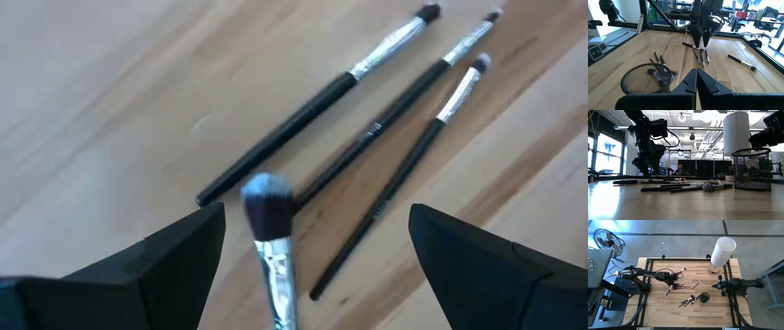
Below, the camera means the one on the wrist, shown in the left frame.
What is the Euclidean distance from the gripper fingertips to the dark-bristled brush @ x=269, y=211? I need it in centimeters. Reply in plain English.
Right now, the dark-bristled brush @ x=269, y=211 is 2.3cm from the gripper tips.
